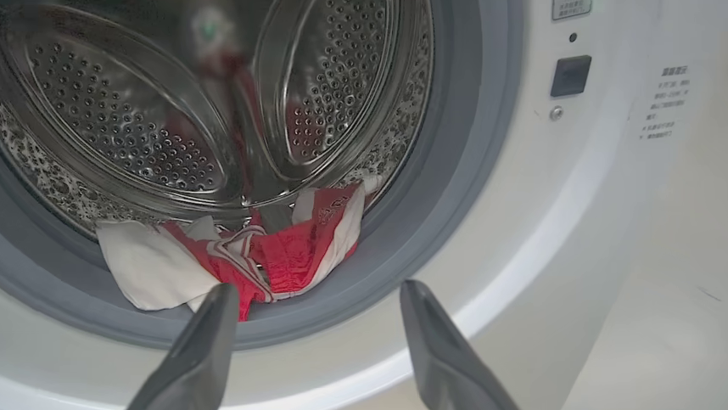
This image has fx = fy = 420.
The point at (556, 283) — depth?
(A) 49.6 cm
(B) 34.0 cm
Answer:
(B) 34.0 cm
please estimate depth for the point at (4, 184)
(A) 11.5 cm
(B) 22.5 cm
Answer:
(B) 22.5 cm
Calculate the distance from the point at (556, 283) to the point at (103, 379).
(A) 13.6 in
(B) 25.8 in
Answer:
(A) 13.6 in
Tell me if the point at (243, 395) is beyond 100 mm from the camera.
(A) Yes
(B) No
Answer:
(A) Yes
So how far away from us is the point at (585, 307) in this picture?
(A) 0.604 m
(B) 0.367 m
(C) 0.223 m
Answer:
(B) 0.367 m
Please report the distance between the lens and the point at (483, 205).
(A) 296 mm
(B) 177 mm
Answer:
(A) 296 mm
